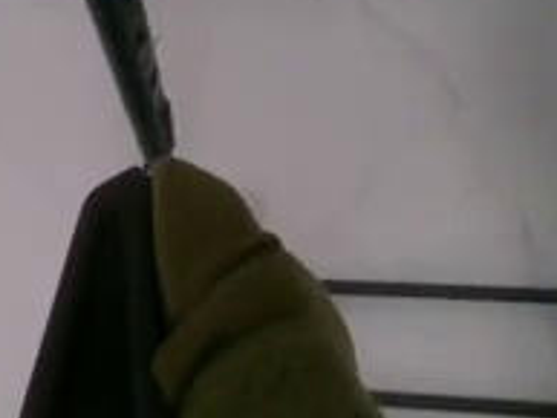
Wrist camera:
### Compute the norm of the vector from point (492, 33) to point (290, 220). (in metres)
The real-world distance between point (492, 33) and point (290, 220) is approximately 0.40 m.

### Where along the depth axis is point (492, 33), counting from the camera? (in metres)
Point (492, 33) has a depth from the camera of 1.42 m.

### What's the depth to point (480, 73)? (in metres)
Along the camera's viewing axis, point (480, 73) is 1.39 m out.

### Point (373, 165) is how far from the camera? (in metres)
From the look of it, point (373, 165) is 1.33 m from the camera.

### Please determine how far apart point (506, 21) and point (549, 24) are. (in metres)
The Euclidean distance from point (506, 21) to point (549, 24) measures 0.06 m.

